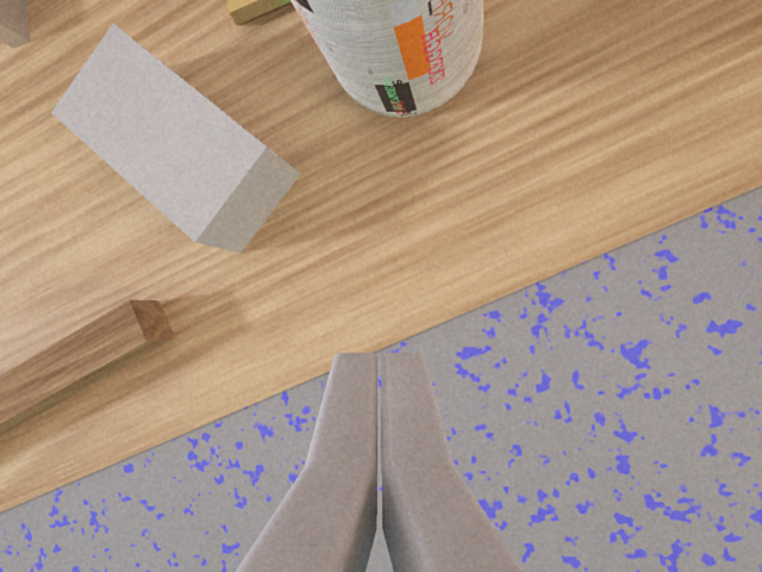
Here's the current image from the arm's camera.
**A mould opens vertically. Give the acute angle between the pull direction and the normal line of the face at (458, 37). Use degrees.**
90°

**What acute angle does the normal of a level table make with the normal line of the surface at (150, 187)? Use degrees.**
0°

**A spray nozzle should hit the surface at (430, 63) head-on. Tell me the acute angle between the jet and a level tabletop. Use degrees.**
0°

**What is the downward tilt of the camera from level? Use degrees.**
78°

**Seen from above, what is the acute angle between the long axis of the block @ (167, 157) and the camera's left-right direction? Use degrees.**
40°

